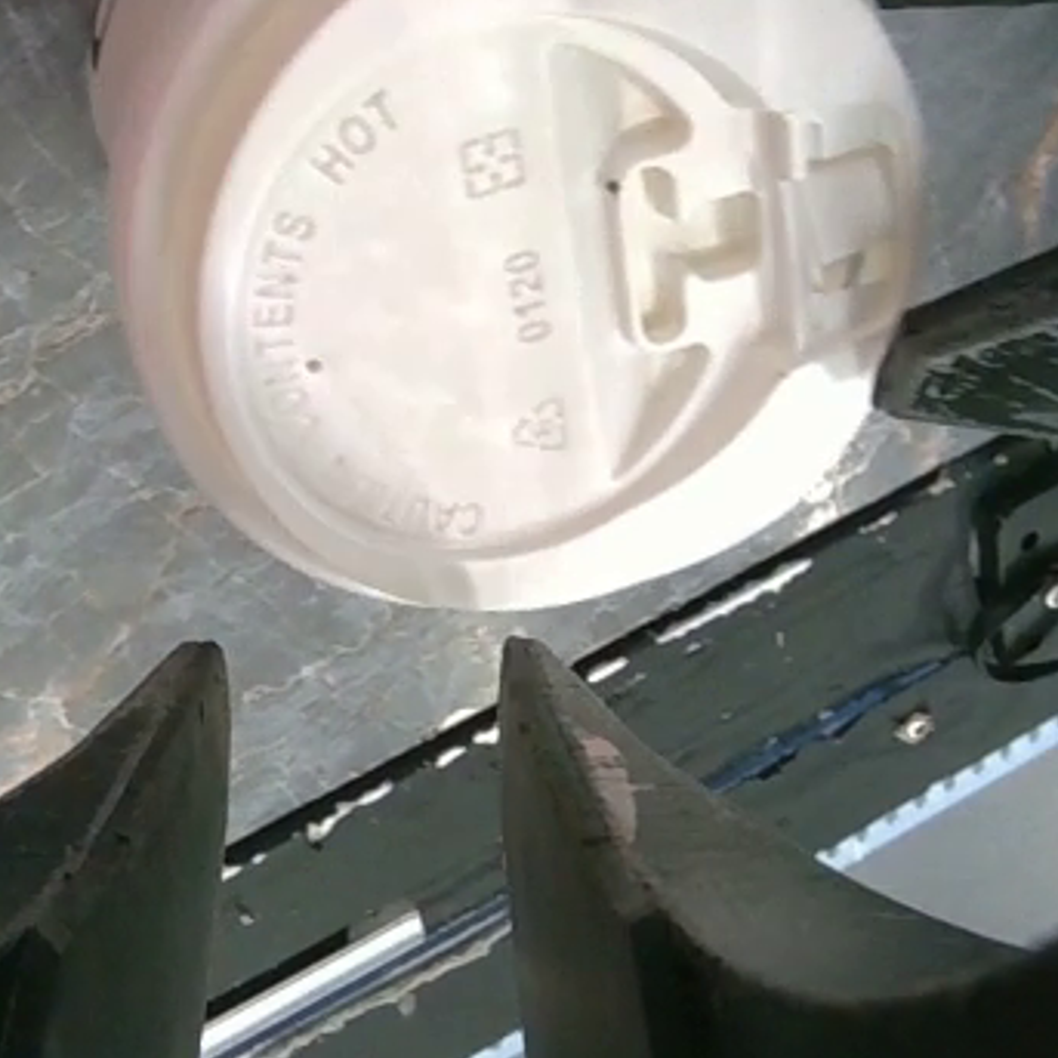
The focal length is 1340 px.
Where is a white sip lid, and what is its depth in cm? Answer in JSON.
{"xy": [532, 263], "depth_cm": 13.6}
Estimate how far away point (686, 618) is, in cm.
34.5
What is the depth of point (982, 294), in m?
0.126
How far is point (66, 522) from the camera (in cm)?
26.9
